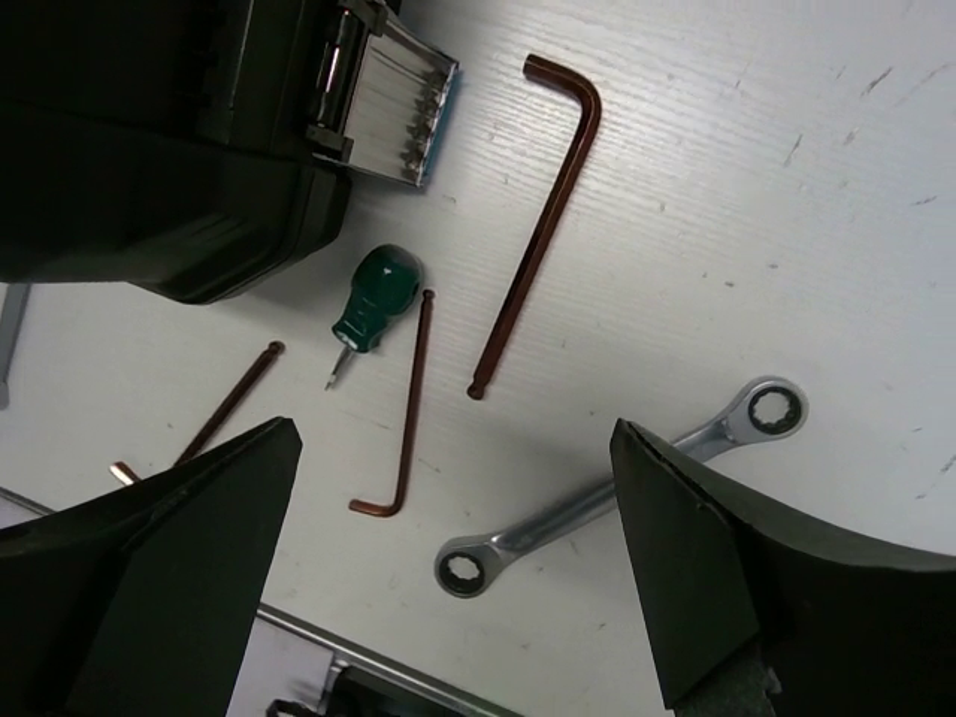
| the hex key at column 542, row 70 sideways correction (mm) | 37 right |
| L/R offset from the gripper to the green screwdriver (mm) | 43 left |
| fingertips to the larger wrench at column 469, row 563 (mm) | 234 |
| the hex key at column 542, row 70 forward offset from the jaw tips along the approach axis (mm) | 214 |
| camera range to the green screwdriver (mm) | 305 |
